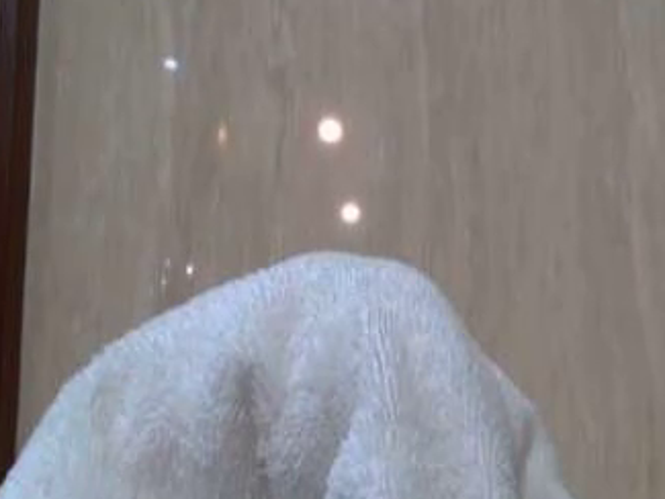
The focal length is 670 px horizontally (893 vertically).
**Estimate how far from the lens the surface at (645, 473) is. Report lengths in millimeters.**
372 mm

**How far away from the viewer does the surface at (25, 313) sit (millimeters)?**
425 mm

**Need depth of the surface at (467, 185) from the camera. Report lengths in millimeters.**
416 mm

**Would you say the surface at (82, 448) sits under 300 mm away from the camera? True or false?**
true

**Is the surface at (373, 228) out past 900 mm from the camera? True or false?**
false

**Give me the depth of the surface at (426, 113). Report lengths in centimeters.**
42.7 cm

